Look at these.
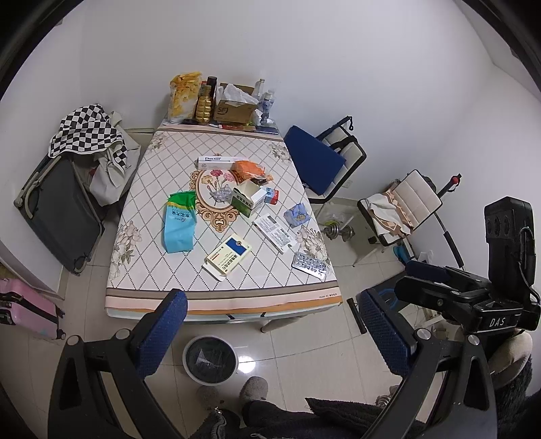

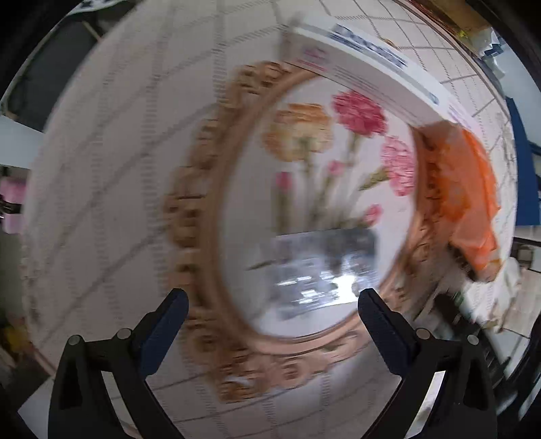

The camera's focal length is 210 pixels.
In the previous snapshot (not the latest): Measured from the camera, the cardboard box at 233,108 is ninety-three centimetres away.
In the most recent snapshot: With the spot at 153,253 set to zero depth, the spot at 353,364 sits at three centimetres.
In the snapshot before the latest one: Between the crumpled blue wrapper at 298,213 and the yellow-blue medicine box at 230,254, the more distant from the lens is the crumpled blue wrapper.
